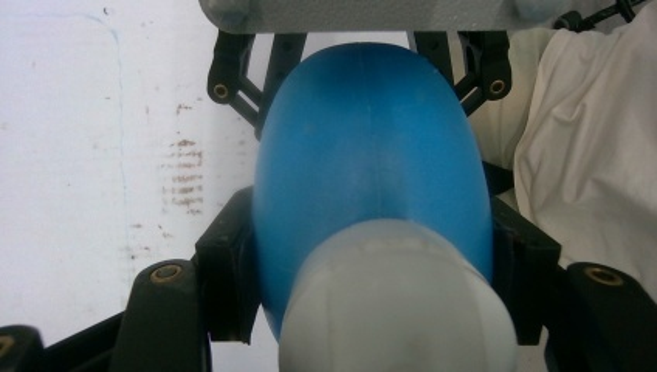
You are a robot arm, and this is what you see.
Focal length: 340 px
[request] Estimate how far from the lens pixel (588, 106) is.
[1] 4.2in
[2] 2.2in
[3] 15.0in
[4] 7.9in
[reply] 3
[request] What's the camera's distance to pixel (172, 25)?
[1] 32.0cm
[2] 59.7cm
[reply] 1
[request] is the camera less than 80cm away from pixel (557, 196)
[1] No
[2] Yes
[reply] 2
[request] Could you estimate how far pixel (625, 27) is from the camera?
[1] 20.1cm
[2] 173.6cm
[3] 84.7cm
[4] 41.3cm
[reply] 4
